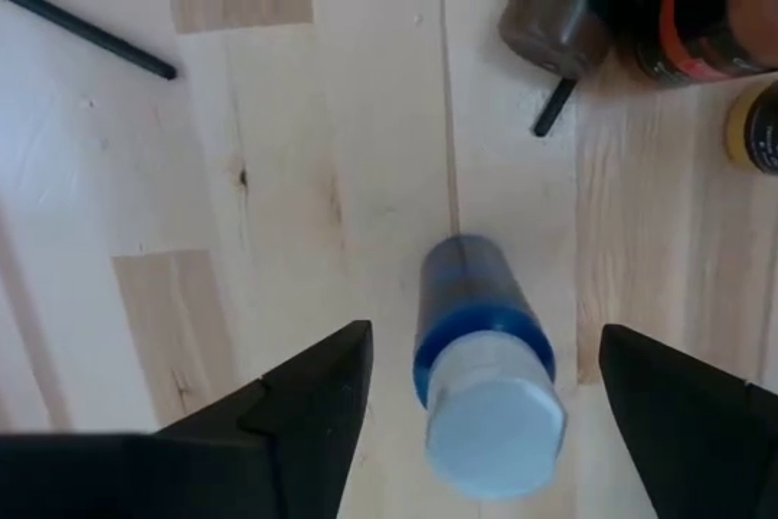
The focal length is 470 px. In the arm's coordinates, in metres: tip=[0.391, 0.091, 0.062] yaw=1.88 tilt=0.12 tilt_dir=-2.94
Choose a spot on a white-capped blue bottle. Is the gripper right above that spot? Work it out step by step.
White-capped blue bottle: pixel (479, 359)
Going straight down, the gripper lands at: (488, 340)
Error right in the image ~ -0.004 m
Error up in the image ~ 0.004 m
Image right, in the arm's axes = (cos(yaw), sin(yaw)) = (cos(1.88), sin(1.88)) = (-0.304, 0.953)
Image up, in the arm's axes = (-sin(yaw), cos(yaw)) = (-0.953, -0.304)
Move = error right * image right + error up * image up = -0.004 * (-0.304, 0.953) + 0.004 * (-0.953, -0.304) = (-0.003, -0.005) m
Goal = tip + move = (0.391, 0.091) + (-0.003, -0.005) = (0.388, 0.086) m
Distance to move = sqrt((-0.003)**2 + (-0.005)**2) = 0.006 m
Lined up (within 0.02 m)? 0.006 < 0.02, so yes
